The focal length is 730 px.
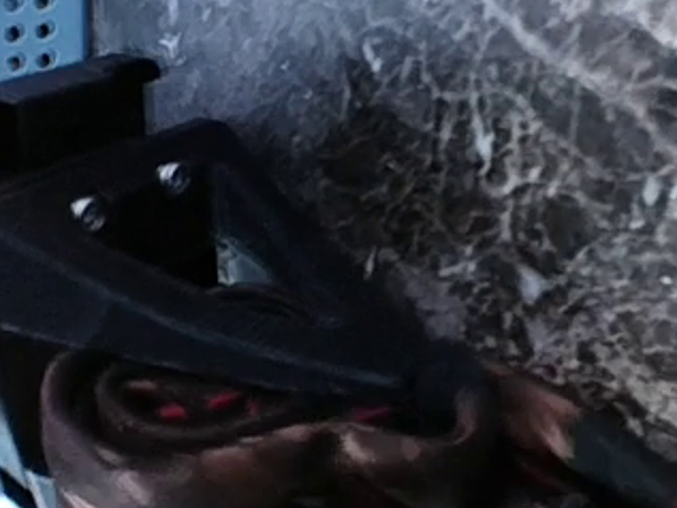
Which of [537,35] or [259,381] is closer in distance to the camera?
[537,35]

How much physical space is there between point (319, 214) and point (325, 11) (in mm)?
42

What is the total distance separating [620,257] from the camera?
3.30 inches

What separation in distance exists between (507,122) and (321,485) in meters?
0.055

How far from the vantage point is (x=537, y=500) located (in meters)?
0.090

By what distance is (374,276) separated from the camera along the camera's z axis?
0.449ft

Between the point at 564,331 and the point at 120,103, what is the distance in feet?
0.370

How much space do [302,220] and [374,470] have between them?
0.059 metres

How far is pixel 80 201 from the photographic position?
0.425 feet

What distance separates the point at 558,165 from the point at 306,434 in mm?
49

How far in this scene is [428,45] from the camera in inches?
4.25

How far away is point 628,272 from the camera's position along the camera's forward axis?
8.3cm

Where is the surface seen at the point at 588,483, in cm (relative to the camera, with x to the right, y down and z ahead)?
(3.1, 3.0, 8.7)

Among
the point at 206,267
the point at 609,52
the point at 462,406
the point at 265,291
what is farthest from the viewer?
the point at 206,267

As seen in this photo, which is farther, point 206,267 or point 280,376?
point 206,267

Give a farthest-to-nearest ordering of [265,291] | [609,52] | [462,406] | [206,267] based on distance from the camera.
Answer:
1. [206,267]
2. [265,291]
3. [462,406]
4. [609,52]

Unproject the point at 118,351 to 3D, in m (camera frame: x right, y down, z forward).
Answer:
(-0.036, 0.016, 0.114)

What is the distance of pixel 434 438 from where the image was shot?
9.6 centimetres

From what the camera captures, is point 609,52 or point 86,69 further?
point 86,69

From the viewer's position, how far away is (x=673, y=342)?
0.079 metres

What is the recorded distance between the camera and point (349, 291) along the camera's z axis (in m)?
0.125

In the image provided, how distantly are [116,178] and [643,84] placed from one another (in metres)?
0.100

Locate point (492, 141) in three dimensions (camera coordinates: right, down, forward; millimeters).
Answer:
(22, -16, 100)
